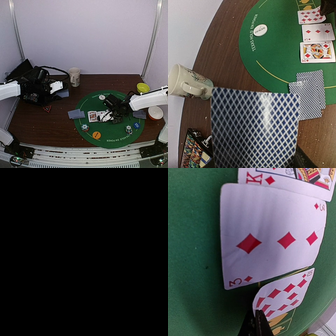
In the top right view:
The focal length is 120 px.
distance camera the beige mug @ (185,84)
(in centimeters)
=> Measured from the camera, the beige mug @ (185,84) is 25.5 cm away.
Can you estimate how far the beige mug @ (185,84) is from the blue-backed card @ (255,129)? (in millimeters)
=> The segment joining the blue-backed card @ (255,129) and the beige mug @ (185,84) has a length of 251 mm.
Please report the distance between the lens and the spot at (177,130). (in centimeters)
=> The range from the camera to the spot at (177,130) is 43.6 cm.
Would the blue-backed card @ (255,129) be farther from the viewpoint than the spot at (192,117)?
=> no
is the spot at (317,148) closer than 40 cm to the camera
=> yes
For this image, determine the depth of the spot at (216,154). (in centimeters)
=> The spot at (216,154) has a depth from the camera of 6.4 cm.
